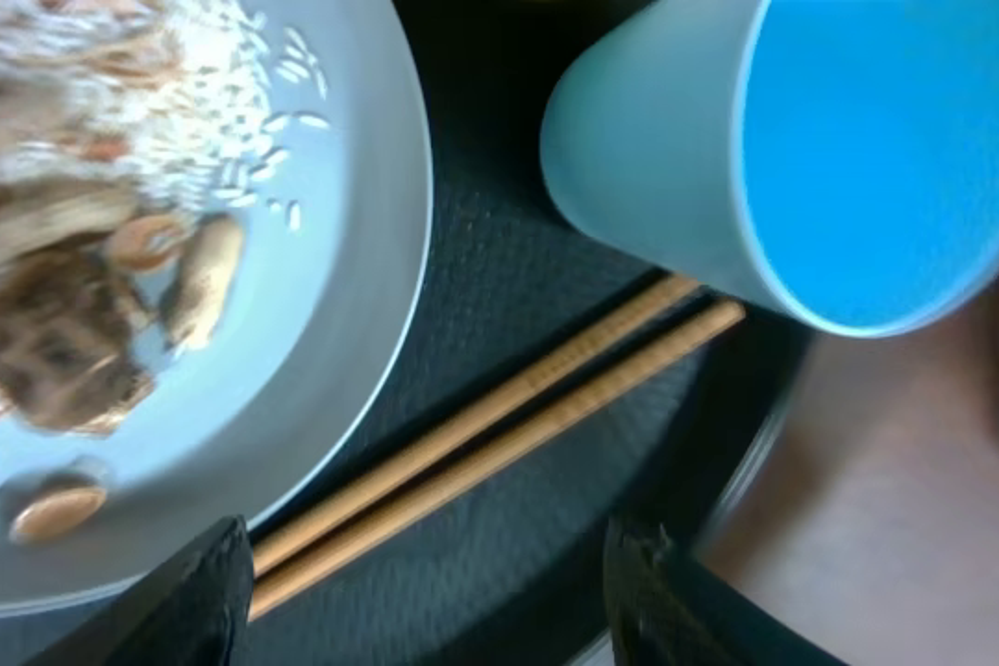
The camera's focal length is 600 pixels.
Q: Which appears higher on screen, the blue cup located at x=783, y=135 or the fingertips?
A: the blue cup located at x=783, y=135
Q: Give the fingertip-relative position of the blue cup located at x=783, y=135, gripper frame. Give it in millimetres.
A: right by 84 millimetres, up by 52 millimetres, forward by 78 millimetres
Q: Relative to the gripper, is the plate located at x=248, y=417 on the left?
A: yes
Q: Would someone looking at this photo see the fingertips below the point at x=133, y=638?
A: no
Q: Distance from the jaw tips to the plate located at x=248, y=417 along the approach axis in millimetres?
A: 62 millimetres
